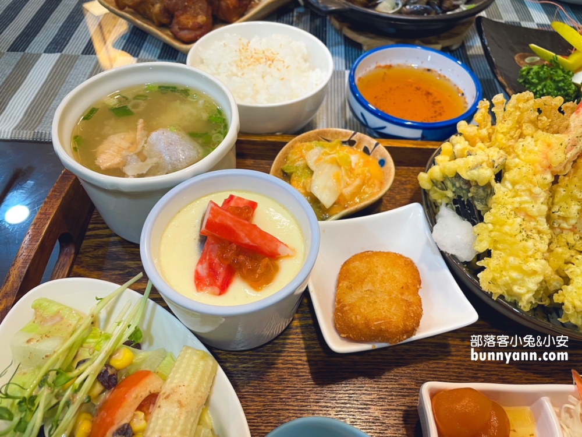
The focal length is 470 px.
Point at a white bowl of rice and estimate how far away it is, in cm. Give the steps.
Location: (268, 73)
Edge pixels: (198, 40), (322, 99)
Size in the image = √((322 − 198)² + (99 − 40)²) = 137 px
Actual size ≈ 10.7 cm
Depth = focal length × actual size / size in the image = 470 × 10.7 / 137 = 36.7 cm
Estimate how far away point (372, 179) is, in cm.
30.6
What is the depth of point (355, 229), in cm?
28.9
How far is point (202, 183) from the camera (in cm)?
25.0
